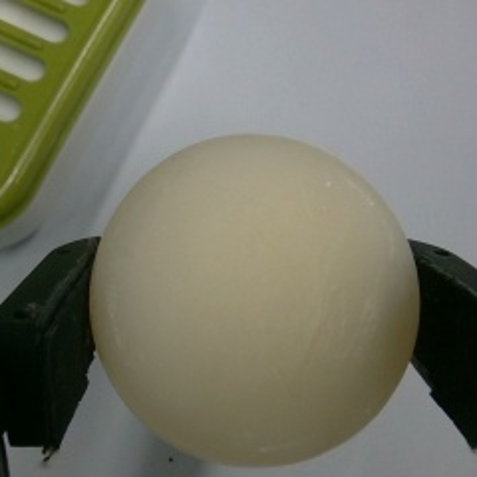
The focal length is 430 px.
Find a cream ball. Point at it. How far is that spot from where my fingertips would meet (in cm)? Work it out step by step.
Where the fingertips would meet: at (245, 267), depth ≈ 11.4 cm
Cream ball: at (253, 305), depth ≈ 7.5 cm
Ahead = object depth - fingertip depth = 7.5 - 11.4 = -3.9 cm
Right of the fingertips ≈ -0.2 cm
Down from the fingertips ≈ 0.4 cm
Total distance = √(ahead² + right² + down²) = √((-3.9)² + (-0.2)² + 0.4²) = 3.9 cm
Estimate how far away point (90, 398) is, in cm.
14.5
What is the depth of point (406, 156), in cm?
17.5
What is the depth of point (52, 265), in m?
0.082
